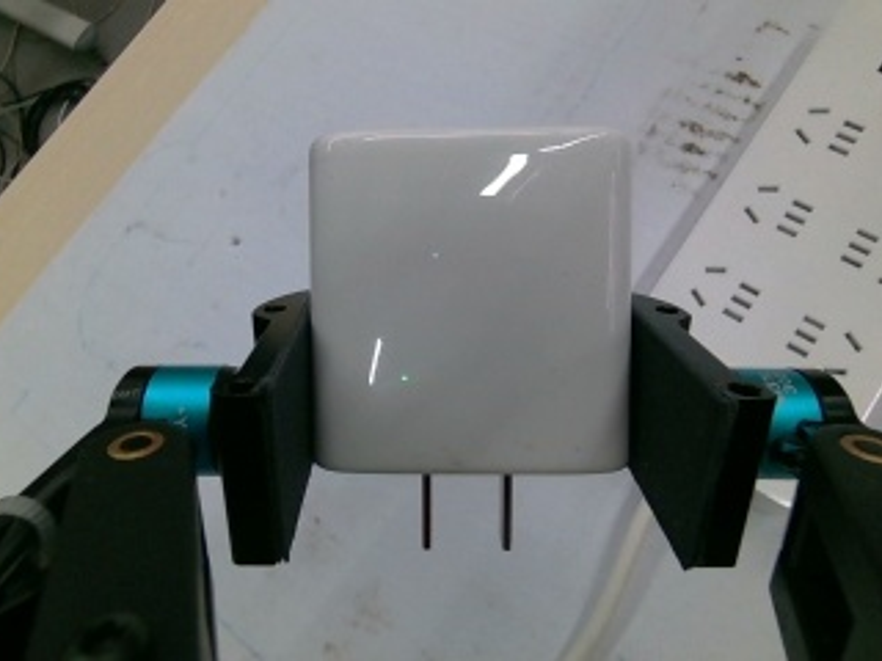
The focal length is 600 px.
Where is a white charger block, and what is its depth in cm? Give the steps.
Pixel: (469, 232)
Endpoints: (471, 133), (471, 472)
Size in pixels = 472 - 133 = 339 px
Physical size ≈ 4.4 cm
Depth = focal length × physical size / size in pixels = 600 × 4.4 / 339 = 7.8 cm
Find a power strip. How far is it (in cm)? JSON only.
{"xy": [825, 243], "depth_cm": 23.1}
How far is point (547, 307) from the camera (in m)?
0.077
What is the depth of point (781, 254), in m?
0.233
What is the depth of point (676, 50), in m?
0.300
